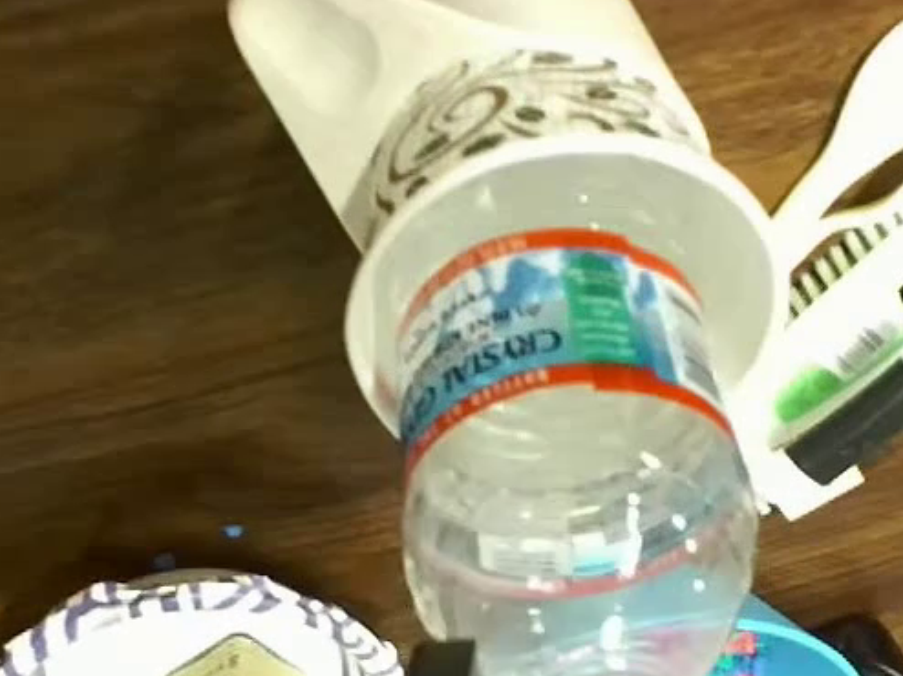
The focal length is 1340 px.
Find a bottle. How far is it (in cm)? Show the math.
Pixel: (580, 499)
Edge pixels: (404, 518), (752, 493)
Span in the image = sqrt((752 - 404)^2 + (518 - 493)^2) = 349 px
True span: about 6.1 cm
Depth = focal length * true span / span in the image = 1340 * 6.1 / 349 = 23.4 cm
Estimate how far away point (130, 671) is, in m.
0.498
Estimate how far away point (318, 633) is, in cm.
48.2
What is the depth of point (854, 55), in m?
0.402
